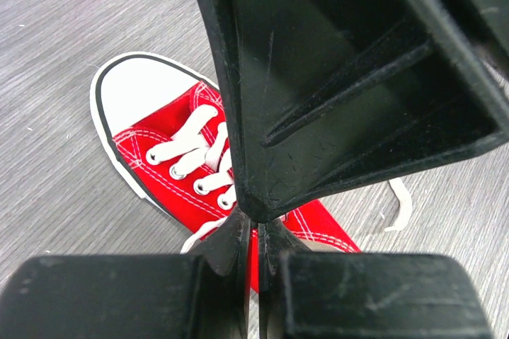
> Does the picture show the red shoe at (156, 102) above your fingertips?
yes
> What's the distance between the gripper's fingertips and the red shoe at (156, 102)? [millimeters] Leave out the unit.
92
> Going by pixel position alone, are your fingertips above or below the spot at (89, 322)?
above
